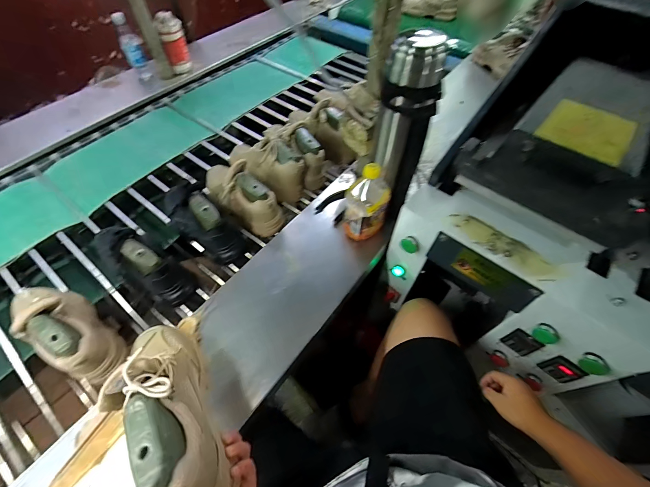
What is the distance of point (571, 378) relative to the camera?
607mm

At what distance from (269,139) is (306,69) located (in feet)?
2.877

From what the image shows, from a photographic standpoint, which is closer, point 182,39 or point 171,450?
point 171,450

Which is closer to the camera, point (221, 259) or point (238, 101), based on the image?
point (221, 259)

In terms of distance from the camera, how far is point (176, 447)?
317 mm

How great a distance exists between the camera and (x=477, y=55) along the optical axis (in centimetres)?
147.8

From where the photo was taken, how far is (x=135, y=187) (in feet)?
3.156

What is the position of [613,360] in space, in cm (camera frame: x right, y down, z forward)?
(51.3, 20.7, 53.0)

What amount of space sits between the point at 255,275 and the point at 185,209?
250 mm

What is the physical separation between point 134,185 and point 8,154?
0.513 m

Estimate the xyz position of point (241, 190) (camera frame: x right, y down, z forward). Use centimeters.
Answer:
(-21.6, -13.8, 77.4)

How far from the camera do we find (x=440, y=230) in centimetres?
61.5

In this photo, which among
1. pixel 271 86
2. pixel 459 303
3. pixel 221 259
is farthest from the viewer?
pixel 271 86

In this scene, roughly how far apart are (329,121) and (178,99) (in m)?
0.775

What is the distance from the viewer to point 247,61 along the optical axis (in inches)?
60.12

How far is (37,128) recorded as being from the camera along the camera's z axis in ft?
3.667

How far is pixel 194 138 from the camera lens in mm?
1099

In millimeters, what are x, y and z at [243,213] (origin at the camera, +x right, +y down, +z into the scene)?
(-216, -81, 794)

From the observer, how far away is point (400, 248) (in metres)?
0.732

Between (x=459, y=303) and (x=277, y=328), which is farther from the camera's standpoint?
(x=459, y=303)

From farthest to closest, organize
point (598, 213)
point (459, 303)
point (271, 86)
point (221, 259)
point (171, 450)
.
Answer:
point (271, 86)
point (459, 303)
point (221, 259)
point (598, 213)
point (171, 450)

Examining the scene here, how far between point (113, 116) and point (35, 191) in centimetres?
41.7

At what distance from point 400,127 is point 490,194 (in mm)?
232
